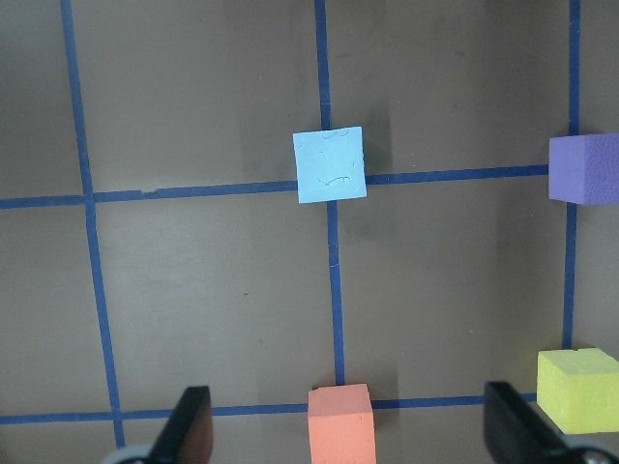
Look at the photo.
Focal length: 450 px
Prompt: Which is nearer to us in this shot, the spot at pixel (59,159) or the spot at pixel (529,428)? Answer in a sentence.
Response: The spot at pixel (529,428) is nearer.

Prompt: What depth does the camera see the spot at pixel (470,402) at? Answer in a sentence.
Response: It's 475 mm away.

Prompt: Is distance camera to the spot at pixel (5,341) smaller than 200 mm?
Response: no

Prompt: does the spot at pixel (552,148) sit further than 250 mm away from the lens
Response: yes

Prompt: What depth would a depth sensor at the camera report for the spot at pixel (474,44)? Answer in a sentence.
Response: That's 419 mm.

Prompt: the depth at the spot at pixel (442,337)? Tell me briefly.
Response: Estimated at 464 mm.

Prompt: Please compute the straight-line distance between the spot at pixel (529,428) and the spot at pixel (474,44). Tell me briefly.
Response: Looks like 391 mm.

